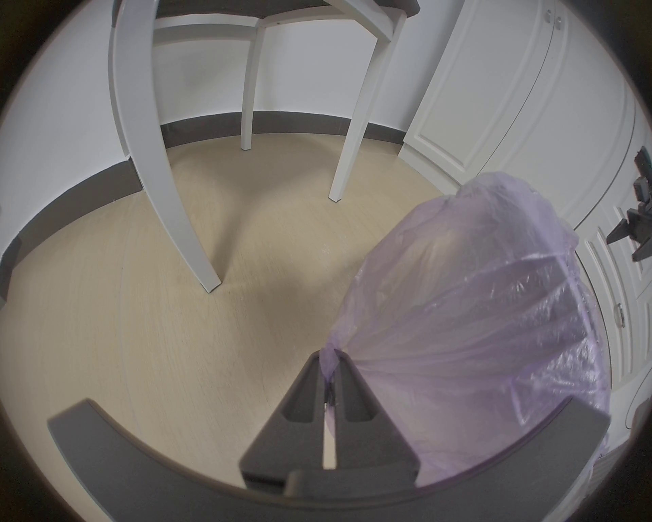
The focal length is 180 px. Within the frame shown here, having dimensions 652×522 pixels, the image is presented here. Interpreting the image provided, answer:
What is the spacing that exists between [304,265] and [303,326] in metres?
0.10

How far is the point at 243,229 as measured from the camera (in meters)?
0.31

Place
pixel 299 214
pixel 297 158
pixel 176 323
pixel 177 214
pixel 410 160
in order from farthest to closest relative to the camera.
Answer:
pixel 410 160 → pixel 297 158 → pixel 299 214 → pixel 176 323 → pixel 177 214

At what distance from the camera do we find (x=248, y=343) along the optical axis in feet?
0.68

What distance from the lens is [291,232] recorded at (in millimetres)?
332

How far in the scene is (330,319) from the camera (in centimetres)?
25.6

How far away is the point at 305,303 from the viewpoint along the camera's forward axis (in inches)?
10.21

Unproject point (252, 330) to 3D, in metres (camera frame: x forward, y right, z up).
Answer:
(0.217, -0.099, -0.092)

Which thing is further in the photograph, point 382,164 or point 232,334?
point 382,164

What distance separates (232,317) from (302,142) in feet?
2.23

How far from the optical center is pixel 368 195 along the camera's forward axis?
1.577ft

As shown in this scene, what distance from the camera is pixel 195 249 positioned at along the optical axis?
0.16 meters

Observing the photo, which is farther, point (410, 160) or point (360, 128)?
point (410, 160)

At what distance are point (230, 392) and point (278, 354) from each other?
7.9cm

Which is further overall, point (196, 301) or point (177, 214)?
point (196, 301)

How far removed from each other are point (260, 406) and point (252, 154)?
0.63 metres

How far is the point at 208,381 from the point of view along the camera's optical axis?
16.6 centimetres

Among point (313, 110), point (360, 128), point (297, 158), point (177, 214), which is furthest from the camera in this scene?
point (313, 110)

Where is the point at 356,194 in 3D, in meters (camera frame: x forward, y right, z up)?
(0.466, 0.086, 0.188)

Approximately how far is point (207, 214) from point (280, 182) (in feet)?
0.65

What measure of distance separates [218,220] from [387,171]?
62.6 centimetres

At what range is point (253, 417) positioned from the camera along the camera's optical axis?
157 millimetres

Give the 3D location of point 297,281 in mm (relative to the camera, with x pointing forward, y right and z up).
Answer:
(276, -45, -30)
